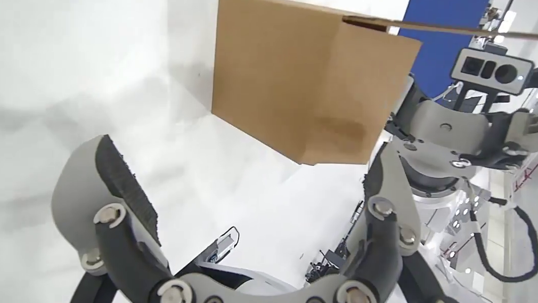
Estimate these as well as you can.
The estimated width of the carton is 7.6 centimeters.
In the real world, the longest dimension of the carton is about 11.0 centimeters.
